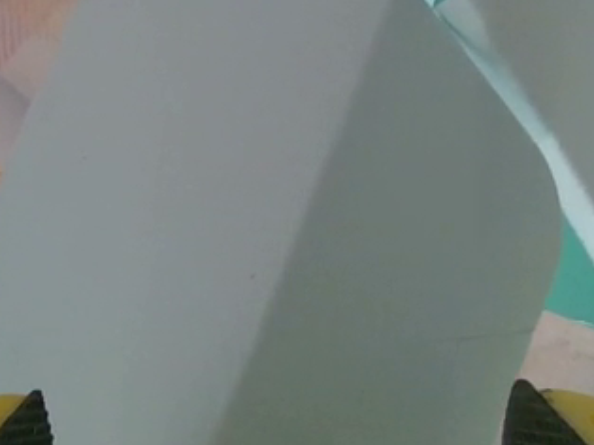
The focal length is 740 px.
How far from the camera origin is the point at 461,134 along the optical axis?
0.351 ft

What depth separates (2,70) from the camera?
0.712 metres

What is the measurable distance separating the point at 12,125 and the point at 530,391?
0.812 metres

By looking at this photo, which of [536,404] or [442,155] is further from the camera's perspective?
[442,155]

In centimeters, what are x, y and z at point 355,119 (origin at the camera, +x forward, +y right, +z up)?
(10.1, 0.8, 1.4)

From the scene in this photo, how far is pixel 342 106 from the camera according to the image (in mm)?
102

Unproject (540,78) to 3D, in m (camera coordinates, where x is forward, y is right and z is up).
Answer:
(0.110, 0.036, 0.021)

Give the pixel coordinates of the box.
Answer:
(274, 263)

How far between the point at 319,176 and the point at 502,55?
1.25 inches

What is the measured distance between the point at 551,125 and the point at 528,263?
0.071 feet

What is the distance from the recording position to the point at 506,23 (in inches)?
4.07

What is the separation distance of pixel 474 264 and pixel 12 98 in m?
0.796

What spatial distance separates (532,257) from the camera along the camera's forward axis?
0.385 ft

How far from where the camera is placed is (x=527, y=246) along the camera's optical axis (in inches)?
4.58

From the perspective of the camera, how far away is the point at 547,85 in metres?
0.111

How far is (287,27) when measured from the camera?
120 mm
